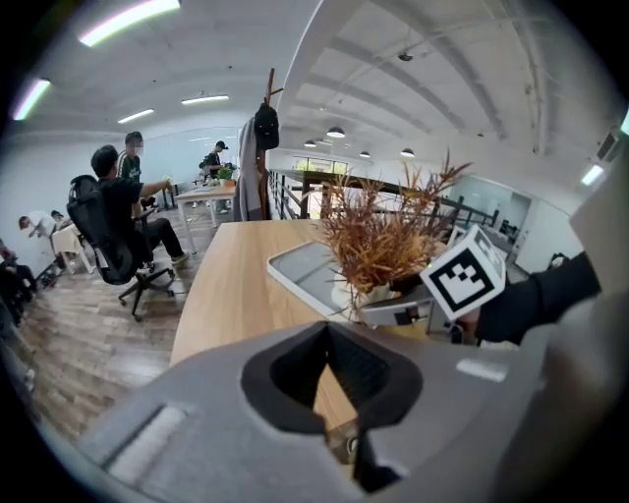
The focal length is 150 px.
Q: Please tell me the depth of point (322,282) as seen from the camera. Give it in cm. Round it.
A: 37 centimeters.
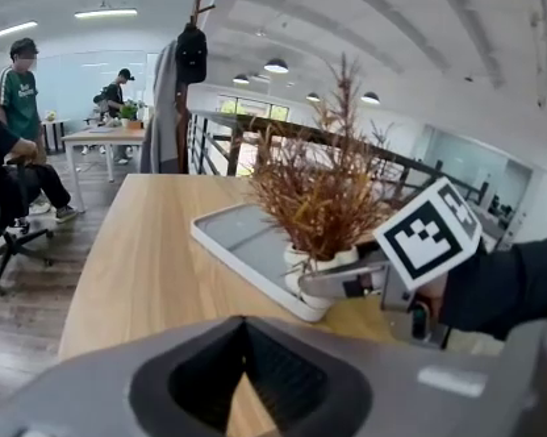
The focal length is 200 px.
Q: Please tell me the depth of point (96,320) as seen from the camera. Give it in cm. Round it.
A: 18 centimeters.
